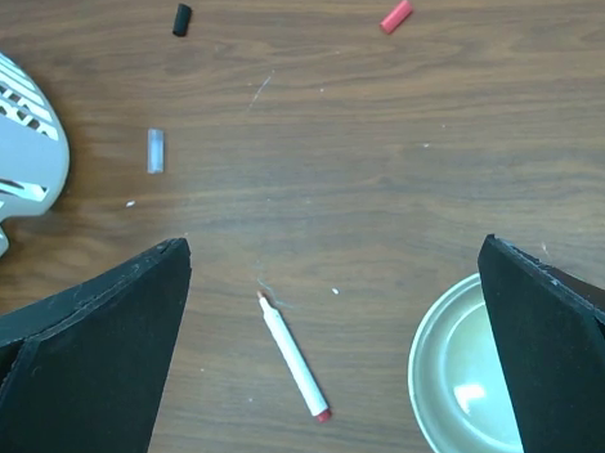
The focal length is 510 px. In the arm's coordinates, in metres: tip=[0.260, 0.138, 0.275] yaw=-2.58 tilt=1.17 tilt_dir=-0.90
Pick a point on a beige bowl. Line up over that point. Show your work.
Beige bowl: pixel (457, 386)
Where the gripper would land: (422, 302)
Gap right in the image ≈ 0.024 m
Gap up in the image ≈ -0.060 m
Image right, in the arm's axes = (cos(yaw), sin(yaw)) = (cos(-2.58), sin(-2.58)) = (-0.846, -0.533)
Image up, in the arm's axes = (-sin(yaw), cos(yaw)) = (0.533, -0.846)
Move = gap right * image right + gap up * image up = 0.024 * (-0.846, -0.533) + (-0.060) * (0.533, -0.846) = (-0.052, 0.038) m
Target = tip + move = (0.260, 0.138) + (-0.052, 0.038) = (0.208, 0.176) m
Length of the move = sqrt((-0.052)^2 + 0.038^2) = 0.064 m
Lined up already (within 0.02 m)? 0.064 >= 0.02, so no
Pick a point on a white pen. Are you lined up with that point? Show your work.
White pen: pixel (308, 388)
Where the gripper would land: (422, 302)
Gap right in the image ≈ -0.090 m
Gap up in the image ≈ -0.064 m
Image right, in the arm's axes = (cos(yaw), sin(yaw)) = (cos(-2.58), sin(-2.58)) = (-0.846, -0.533)
Image up, in the arm's axes = (-sin(yaw), cos(yaw)) = (0.533, -0.846)
Move = gap right * image right + gap up * image up = -0.090 * (-0.846, -0.533) + (-0.064) * (0.533, -0.846) = (0.042, 0.102) m
Target = tip + move = (0.260, 0.138) + (0.042, 0.102) = (0.302, 0.240) m
Length of the move = sqrt(0.042^2 + 0.102^2) = 0.110 m
Lined up (within 0.02 m)? 0.110 >= 0.02, so no
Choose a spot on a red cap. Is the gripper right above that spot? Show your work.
Red cap: pixel (402, 10)
Where the gripper would land: (422, 302)
Gap right in the image ≈ -0.004 m
Gap up in the image ≈ 0.246 m
Image right, in the arm's axes = (cos(yaw), sin(yaw)) = (cos(-2.58), sin(-2.58)) = (-0.846, -0.533)
Image up, in the arm's axes = (-sin(yaw), cos(yaw)) = (0.533, -0.846)
Move = gap right * image right + gap up * image up = -0.004 * (-0.846, -0.533) + 0.246 * (0.533, -0.846) = (0.135, -0.206) m
Target = tip + move = (0.260, 0.138) + (0.135, -0.206) = (0.395, -0.068) m
Length of the move = sqrt(0.135^2 + (-0.206)^2) = 0.246 m
Lined up (within 0.02 m)? 0.246 >= 0.02, so no
